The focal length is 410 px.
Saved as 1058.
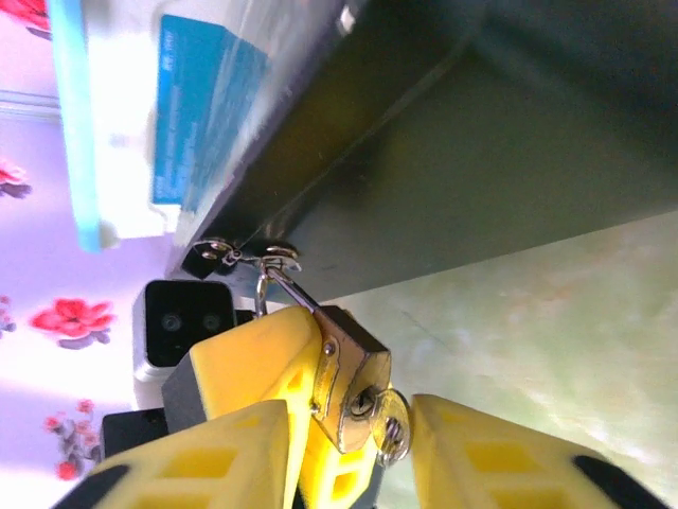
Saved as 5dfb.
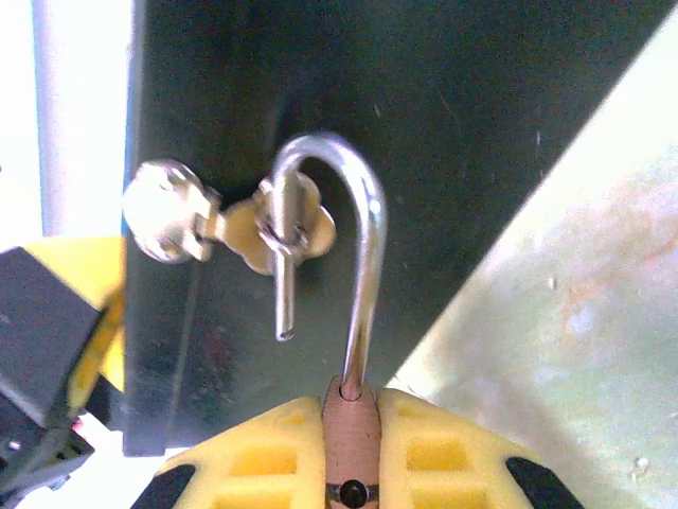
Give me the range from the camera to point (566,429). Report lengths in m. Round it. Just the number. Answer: 0.08
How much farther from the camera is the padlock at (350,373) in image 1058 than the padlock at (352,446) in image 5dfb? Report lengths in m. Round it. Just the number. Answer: 0.02
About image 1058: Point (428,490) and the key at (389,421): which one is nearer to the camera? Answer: point (428,490)
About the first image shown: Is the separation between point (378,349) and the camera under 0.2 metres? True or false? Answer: true
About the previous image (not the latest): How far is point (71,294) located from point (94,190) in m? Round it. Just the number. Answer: 0.43
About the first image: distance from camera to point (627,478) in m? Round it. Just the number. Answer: 0.06
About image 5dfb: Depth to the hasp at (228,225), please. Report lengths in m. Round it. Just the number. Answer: 0.08
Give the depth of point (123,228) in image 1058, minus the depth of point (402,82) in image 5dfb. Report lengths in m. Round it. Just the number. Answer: 0.34
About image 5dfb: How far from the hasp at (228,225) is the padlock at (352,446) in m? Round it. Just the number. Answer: 0.05
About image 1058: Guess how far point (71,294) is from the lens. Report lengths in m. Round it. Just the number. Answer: 0.69
